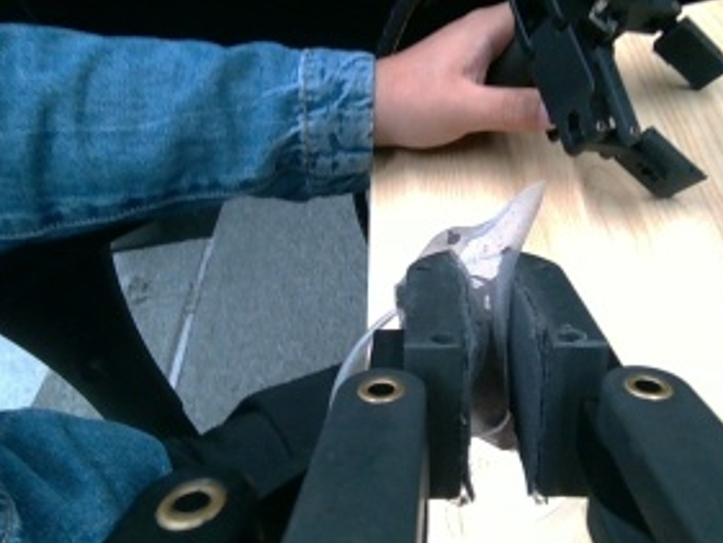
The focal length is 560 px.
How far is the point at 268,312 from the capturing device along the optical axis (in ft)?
4.415

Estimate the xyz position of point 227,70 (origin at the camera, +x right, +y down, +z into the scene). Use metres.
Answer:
(-0.072, -0.110, 0.314)

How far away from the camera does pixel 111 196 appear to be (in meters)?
0.324

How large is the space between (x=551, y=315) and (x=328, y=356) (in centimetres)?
115.2

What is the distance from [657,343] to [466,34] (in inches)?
7.29

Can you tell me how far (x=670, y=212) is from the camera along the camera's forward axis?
26.1 centimetres

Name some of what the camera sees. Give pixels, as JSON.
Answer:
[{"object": "small clear packet", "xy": [500, 235]}]

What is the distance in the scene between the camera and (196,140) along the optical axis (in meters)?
0.315

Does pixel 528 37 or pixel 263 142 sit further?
pixel 263 142

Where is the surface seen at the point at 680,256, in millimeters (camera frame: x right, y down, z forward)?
(149, -7, 244)

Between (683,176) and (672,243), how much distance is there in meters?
0.032

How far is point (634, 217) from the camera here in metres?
0.266

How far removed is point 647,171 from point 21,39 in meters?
0.326

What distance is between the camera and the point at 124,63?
1.032ft

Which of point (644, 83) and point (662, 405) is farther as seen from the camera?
point (644, 83)

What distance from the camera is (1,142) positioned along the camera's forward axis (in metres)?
0.303

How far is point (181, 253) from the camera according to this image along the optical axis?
1580mm

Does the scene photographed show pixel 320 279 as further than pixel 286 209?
No
